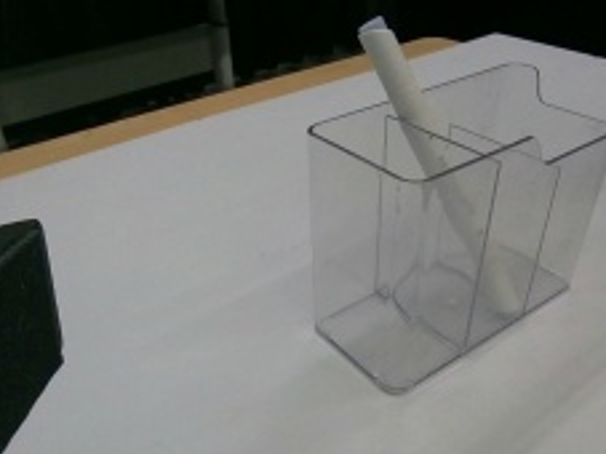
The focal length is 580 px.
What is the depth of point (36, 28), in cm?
182.6
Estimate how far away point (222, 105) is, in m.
0.589
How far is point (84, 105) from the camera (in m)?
1.824
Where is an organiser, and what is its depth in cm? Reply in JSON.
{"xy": [449, 244], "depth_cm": 21.2}
